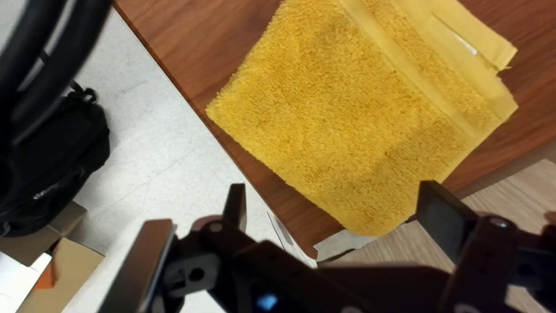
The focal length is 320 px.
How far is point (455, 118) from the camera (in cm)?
23.3
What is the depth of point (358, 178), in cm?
26.0
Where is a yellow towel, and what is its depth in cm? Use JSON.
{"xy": [362, 100], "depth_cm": 23.6}
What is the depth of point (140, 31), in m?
0.237
